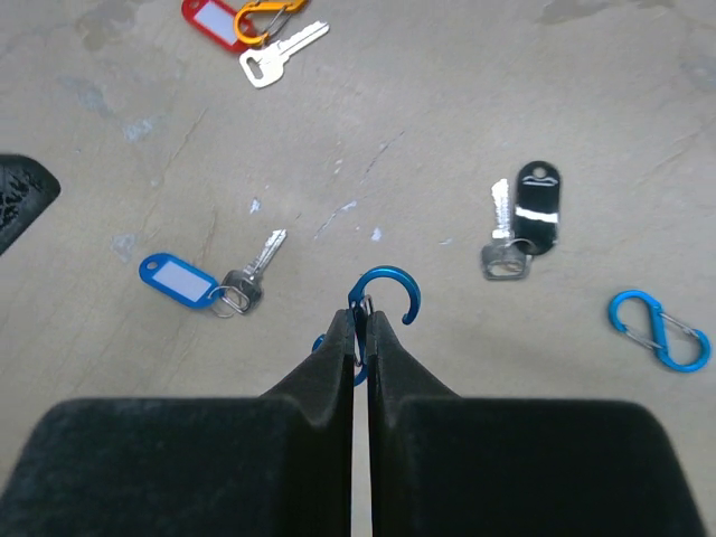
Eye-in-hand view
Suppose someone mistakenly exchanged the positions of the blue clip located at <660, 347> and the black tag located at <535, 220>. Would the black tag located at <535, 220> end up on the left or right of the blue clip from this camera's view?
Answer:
right
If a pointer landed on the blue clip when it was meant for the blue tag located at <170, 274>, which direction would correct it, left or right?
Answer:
left
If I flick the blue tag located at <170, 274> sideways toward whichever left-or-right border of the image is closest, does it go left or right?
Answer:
left
